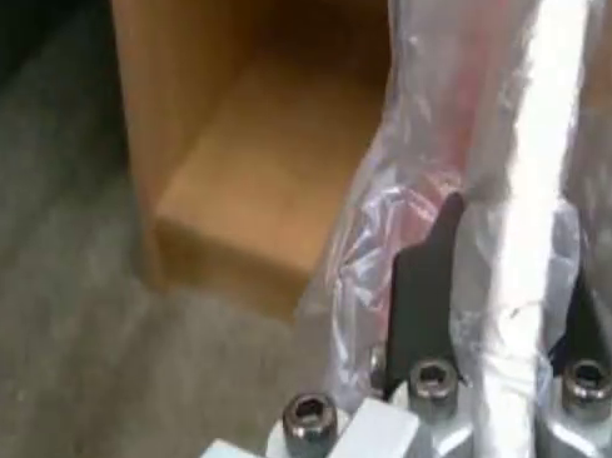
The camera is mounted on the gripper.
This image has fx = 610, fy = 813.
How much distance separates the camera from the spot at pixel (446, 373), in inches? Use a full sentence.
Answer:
The spot at pixel (446, 373) appears at a camera distance of 4 in.
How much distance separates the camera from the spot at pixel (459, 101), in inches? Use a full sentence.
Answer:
The spot at pixel (459, 101) appears at a camera distance of 6 in.
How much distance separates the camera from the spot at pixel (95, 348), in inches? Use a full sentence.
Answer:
The spot at pixel (95, 348) appears at a camera distance of 20 in.
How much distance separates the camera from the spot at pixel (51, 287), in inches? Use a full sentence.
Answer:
The spot at pixel (51, 287) appears at a camera distance of 21 in.
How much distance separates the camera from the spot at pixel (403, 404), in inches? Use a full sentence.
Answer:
The spot at pixel (403, 404) appears at a camera distance of 4 in.
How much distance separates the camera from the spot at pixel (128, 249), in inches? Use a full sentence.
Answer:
The spot at pixel (128, 249) appears at a camera distance of 22 in.
